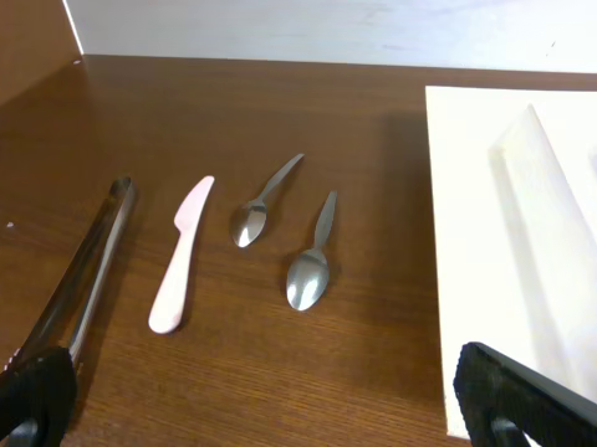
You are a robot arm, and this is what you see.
so is the large metal spoon at 249,217 more than 6 in from the fingertips in a straight line or what?
[A] Yes [B] No
Answer: [A]
After a forward step of 8 in, would the gripper's fingertips sit beyond the pink plastic knife at 169,302?
[A] Yes [B] No
Answer: [A]
In the image, does the gripper appear to the left of the pink plastic knife at 169,302?
[A] No [B] Yes
Answer: [A]
